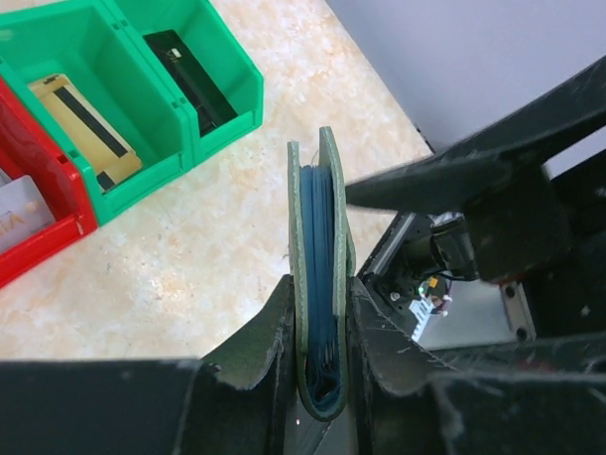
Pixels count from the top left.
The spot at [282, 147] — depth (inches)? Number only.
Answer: 23.7
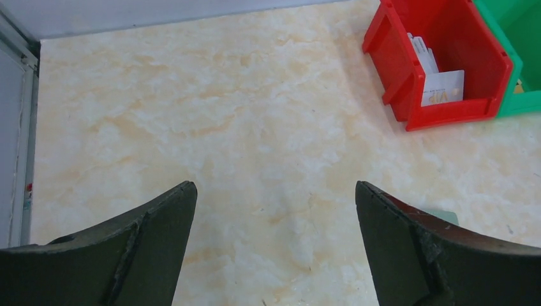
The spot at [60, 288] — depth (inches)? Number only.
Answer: 2.3
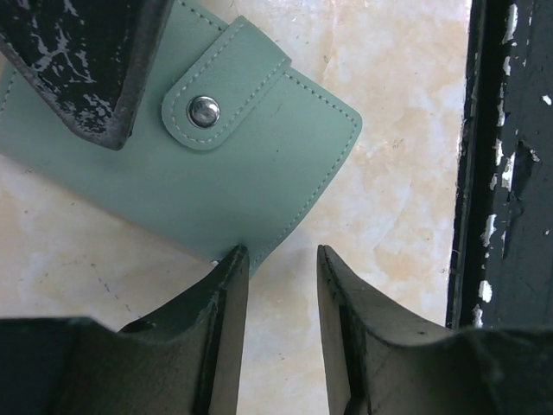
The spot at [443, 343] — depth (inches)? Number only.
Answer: 1.6
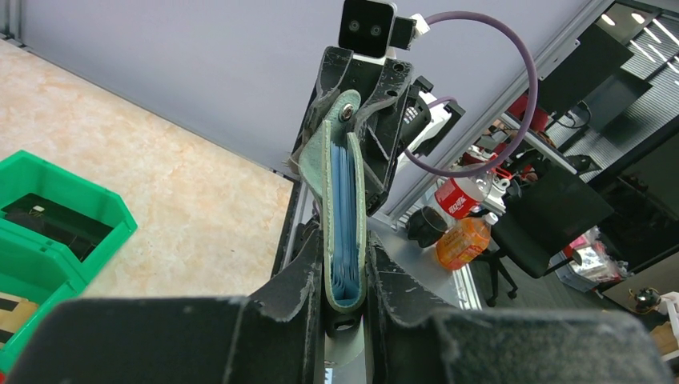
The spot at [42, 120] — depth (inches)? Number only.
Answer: 24.8
